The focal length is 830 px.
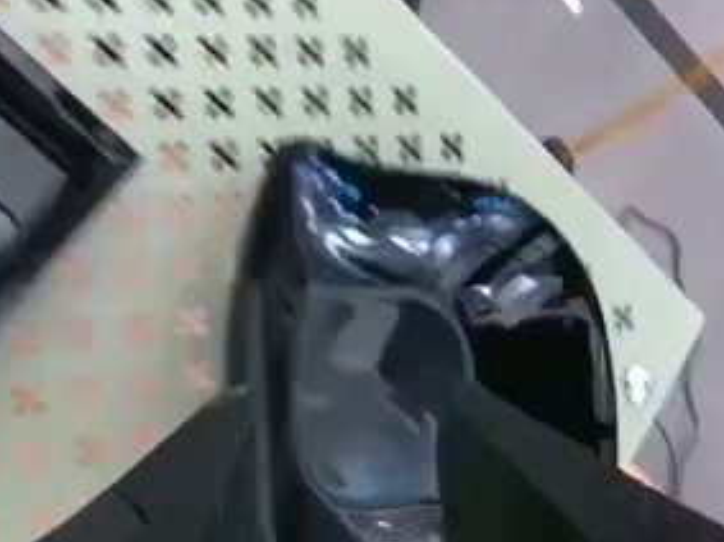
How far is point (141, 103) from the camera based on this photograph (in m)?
0.164

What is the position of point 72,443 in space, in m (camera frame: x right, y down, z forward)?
(-0.055, 0.033, 0.151)

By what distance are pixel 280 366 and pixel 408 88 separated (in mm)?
80

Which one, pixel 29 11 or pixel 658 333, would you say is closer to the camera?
pixel 29 11

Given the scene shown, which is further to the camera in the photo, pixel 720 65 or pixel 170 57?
pixel 720 65

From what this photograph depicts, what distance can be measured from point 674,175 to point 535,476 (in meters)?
1.473

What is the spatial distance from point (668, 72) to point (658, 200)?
0.703 feet

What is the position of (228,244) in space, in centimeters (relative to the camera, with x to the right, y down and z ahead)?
(-2.8, -0.6, 17.1)

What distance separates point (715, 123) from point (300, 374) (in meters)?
1.520

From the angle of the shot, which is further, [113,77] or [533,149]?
[533,149]

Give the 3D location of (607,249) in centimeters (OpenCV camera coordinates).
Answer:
(6.1, -0.5, 21.7)

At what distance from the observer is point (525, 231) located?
0.170 metres

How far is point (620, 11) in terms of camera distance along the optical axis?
55.44 inches

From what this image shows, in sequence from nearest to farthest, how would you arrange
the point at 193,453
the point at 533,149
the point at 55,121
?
the point at 193,453
the point at 55,121
the point at 533,149

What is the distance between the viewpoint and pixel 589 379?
0.571 feet

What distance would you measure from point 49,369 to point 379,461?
0.210ft

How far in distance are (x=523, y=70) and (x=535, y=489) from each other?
1281mm

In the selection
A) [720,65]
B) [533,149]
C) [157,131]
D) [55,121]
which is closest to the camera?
[55,121]

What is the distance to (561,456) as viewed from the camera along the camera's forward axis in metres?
0.084

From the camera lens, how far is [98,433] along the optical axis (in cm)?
15.4

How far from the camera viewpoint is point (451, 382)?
0.515ft

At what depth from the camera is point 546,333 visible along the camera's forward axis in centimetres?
17.0

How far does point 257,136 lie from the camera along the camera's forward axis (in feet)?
0.572
